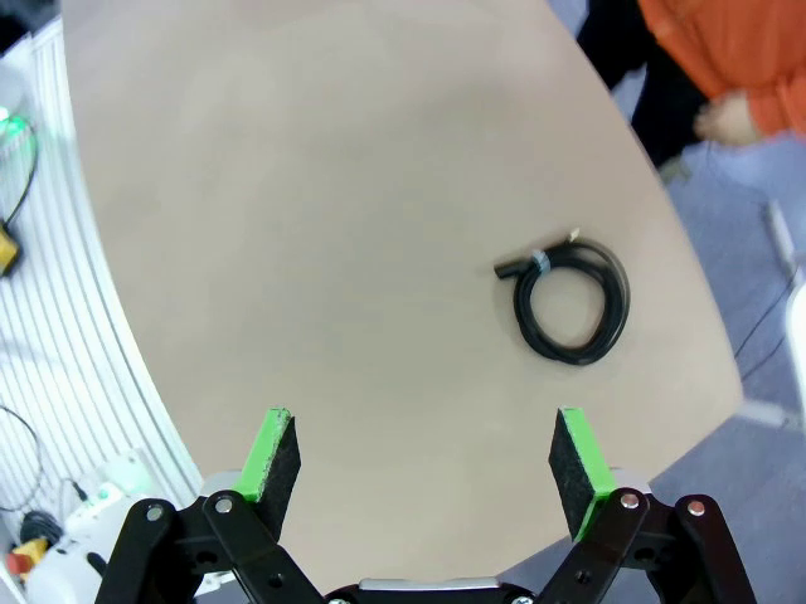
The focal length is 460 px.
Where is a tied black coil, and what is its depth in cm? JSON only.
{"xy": [586, 257], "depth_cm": 44.5}
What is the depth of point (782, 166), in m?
1.39
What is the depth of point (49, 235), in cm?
57.1
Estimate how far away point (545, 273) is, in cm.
45.2
